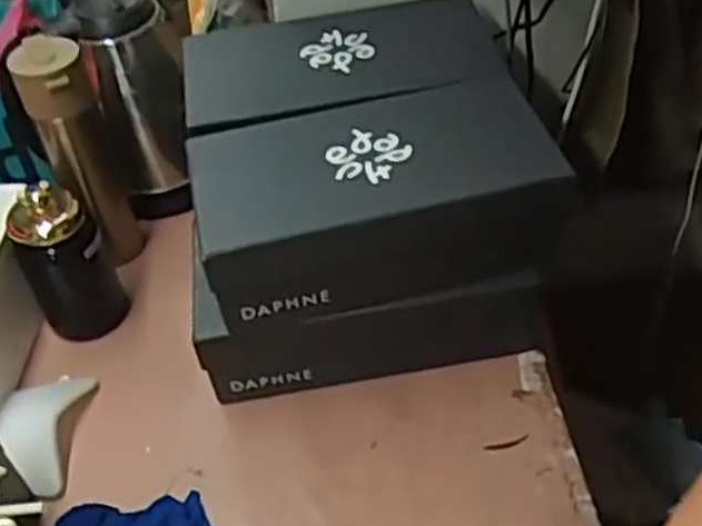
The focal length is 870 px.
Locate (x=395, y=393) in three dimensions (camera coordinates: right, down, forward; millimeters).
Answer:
(40, 118, 780)

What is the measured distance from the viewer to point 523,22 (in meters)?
0.931

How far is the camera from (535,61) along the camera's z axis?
966 mm

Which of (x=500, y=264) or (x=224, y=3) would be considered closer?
(x=500, y=264)

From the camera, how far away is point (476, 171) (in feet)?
2.275

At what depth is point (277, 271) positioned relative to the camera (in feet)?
2.238

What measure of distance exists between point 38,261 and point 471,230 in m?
0.392

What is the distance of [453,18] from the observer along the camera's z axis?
0.901 metres

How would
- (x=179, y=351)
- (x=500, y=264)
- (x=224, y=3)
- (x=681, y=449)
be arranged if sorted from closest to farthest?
(x=500, y=264)
(x=179, y=351)
(x=224, y=3)
(x=681, y=449)

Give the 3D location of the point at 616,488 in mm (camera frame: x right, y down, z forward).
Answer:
(401, 341, 1285)

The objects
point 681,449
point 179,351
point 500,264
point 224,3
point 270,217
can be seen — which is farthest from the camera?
point 681,449

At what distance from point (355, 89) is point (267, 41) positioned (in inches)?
4.33

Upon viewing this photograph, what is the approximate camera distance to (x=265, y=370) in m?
0.765

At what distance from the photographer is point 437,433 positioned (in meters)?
0.740

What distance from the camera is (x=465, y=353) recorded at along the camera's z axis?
2.626ft

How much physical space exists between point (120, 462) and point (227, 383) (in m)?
0.112

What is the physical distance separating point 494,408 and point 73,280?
1.318 feet

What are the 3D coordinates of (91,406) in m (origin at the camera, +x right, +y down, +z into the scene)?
(-0.233, 0.130, 0.791)

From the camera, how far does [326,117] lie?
760mm

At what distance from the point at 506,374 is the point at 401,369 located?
97mm

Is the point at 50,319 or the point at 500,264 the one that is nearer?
the point at 500,264

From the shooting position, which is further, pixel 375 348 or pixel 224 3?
pixel 224 3

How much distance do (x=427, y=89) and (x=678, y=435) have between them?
76.7cm
